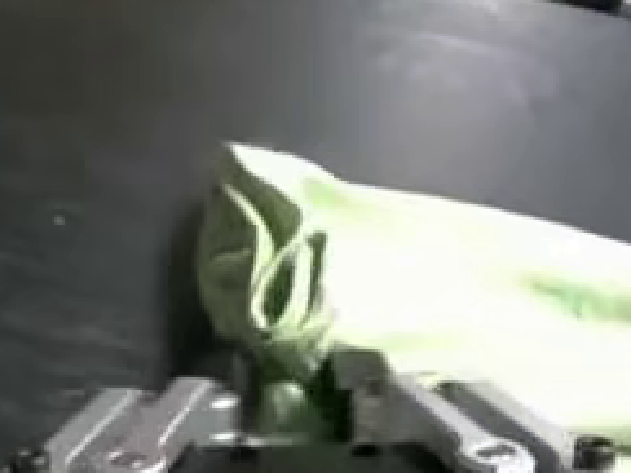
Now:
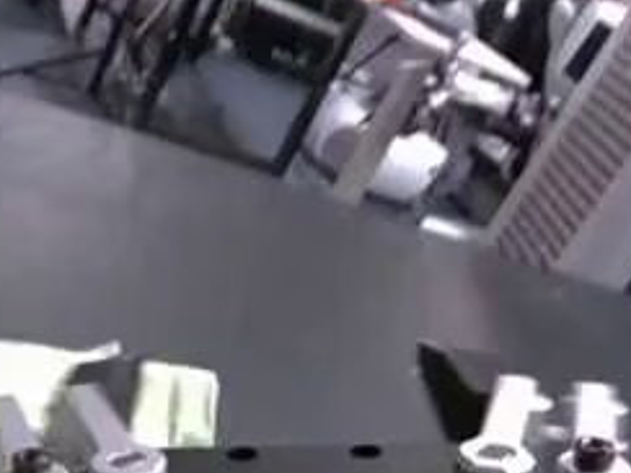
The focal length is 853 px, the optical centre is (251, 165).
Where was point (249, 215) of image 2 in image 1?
out of view
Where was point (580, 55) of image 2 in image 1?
out of view
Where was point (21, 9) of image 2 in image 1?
out of view
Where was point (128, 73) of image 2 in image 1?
hidden
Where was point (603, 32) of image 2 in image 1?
out of view
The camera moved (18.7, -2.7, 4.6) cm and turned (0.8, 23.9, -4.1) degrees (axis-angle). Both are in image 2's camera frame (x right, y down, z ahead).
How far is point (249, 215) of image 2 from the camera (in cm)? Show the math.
Same point in image 1: out of view, so can't triangulate
Depth by eye ≈ 61.1 cm
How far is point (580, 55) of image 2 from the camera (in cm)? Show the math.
Same point in image 1: out of view, so can't triangulate
Depth by eye ≈ 203.9 cm
